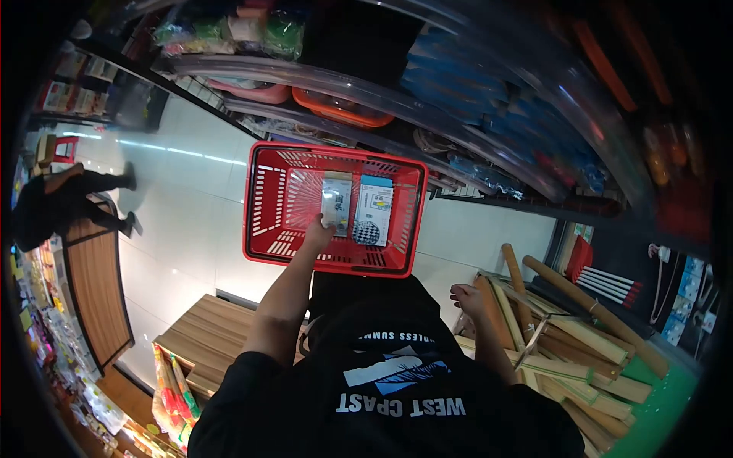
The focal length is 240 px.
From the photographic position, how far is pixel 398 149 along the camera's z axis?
2.201 ft

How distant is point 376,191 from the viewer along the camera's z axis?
0.755 metres

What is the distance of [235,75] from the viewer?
31.0 centimetres

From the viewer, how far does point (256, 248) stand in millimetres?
602

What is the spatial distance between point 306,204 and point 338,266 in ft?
0.930

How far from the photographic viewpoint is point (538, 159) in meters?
0.341

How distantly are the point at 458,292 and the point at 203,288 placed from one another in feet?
4.843

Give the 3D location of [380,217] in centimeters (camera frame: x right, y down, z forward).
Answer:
(3.7, -5.0, 77.1)

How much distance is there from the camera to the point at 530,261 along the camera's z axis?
53.44 inches

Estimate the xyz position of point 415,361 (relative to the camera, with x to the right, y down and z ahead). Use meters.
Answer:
(0.058, 0.163, 0.262)

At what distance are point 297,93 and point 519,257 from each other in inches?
67.42

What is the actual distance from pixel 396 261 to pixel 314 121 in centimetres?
46.4

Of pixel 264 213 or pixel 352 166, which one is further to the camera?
pixel 352 166

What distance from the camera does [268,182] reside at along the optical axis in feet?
2.094

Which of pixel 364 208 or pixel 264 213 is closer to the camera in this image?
pixel 264 213

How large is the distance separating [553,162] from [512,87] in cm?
21.3

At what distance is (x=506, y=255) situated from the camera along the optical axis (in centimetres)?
139.7

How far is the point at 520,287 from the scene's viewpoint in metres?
1.169

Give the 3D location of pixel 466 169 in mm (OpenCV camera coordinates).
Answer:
(247, -161, 547)

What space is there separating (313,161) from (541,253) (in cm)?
175.2
